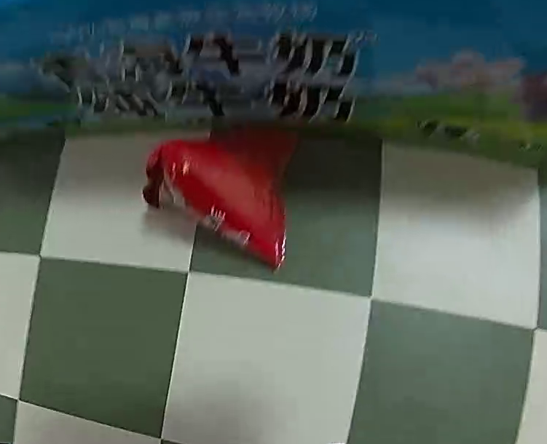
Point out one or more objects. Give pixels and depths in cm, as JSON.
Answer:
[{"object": "counter", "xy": [242, 346], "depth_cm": 20.3}]

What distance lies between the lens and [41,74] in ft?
0.554

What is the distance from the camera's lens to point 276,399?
7.66 inches

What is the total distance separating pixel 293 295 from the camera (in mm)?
207

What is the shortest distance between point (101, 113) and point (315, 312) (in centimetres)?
14.3

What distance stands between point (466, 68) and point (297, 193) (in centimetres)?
10.5

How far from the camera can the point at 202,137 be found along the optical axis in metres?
0.234

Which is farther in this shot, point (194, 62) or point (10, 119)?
point (10, 119)

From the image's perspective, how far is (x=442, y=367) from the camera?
0.192 metres

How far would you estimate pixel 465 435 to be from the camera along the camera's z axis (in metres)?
0.182

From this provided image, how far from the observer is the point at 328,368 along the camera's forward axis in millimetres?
197

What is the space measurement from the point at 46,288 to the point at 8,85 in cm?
11.2

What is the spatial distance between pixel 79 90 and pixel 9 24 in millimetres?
58

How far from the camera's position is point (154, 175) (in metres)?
0.185

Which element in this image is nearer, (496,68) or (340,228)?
(496,68)

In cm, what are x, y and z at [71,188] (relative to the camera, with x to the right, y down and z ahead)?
(-11.1, -2.2, 23.5)

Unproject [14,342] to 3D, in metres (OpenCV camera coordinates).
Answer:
(-0.143, 0.063, 0.213)

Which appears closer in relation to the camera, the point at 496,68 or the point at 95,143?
the point at 496,68
